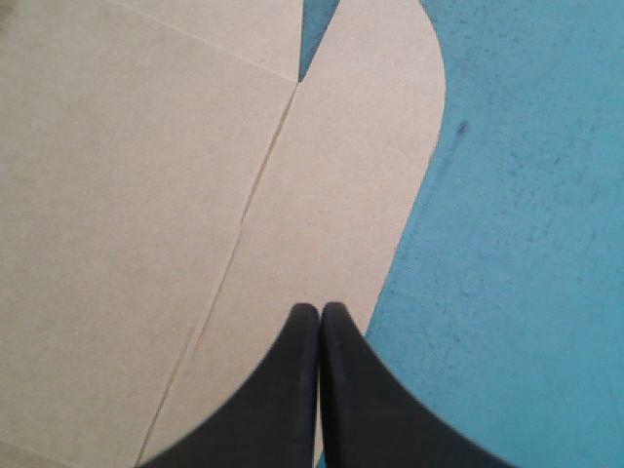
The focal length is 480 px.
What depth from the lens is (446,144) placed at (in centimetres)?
32.7

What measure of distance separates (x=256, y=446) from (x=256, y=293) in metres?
0.244

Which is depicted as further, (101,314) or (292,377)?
(101,314)

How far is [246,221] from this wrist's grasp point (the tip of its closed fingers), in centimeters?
19.5

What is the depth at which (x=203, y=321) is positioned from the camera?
301mm

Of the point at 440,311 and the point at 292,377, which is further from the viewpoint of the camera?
the point at 440,311

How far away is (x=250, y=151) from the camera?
31.7cm

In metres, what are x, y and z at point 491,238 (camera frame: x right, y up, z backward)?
(0.120, -0.018, -0.320)

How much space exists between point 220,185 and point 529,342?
224mm

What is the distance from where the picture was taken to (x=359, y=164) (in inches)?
12.66

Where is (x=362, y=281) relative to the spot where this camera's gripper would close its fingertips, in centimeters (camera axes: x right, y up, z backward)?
(3.2, -1.3, -18.9)

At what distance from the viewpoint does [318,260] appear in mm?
311

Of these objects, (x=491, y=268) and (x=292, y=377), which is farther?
(x=491, y=268)

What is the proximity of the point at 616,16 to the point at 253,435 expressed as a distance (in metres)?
0.397

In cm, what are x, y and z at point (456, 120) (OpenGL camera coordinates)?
(9.9, 6.2, -32.9)

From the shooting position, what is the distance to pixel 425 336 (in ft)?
1.016

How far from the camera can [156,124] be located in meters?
0.314

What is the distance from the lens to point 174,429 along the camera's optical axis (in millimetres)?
291

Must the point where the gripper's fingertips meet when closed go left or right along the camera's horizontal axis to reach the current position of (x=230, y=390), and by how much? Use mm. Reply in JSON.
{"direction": "left", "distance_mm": 50}

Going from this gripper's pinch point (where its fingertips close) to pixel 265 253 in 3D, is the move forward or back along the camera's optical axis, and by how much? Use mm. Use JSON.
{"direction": "forward", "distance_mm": 187}

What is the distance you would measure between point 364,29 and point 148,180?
177 mm

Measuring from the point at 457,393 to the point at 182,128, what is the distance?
0.802ft

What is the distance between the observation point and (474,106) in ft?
1.088

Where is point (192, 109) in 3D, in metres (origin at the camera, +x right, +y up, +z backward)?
(-0.078, 0.067, -0.317)

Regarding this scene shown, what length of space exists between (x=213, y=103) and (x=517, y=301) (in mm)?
238
